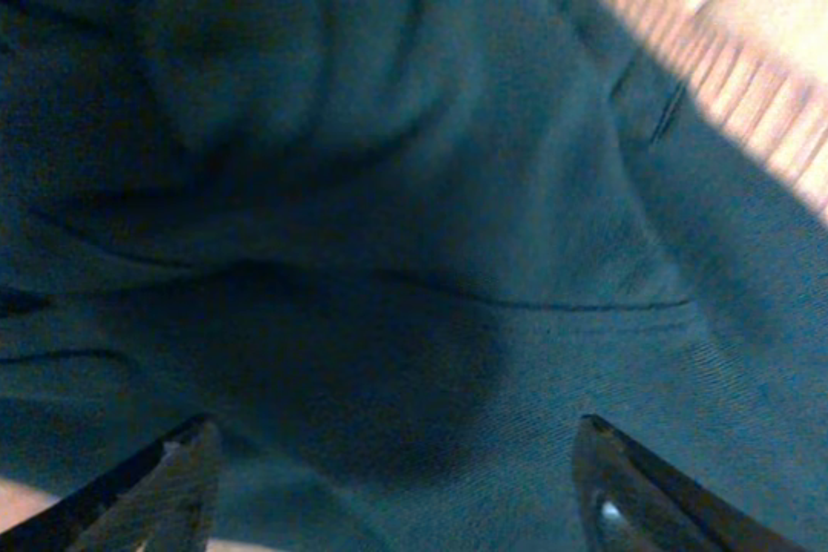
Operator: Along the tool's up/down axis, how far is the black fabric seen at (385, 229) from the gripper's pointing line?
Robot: 1.1 in up
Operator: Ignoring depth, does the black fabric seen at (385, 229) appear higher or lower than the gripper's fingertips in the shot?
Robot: Higher
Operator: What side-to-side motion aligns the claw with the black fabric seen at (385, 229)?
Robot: 0.1 in left
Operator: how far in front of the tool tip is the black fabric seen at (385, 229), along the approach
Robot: Around 2.1 in
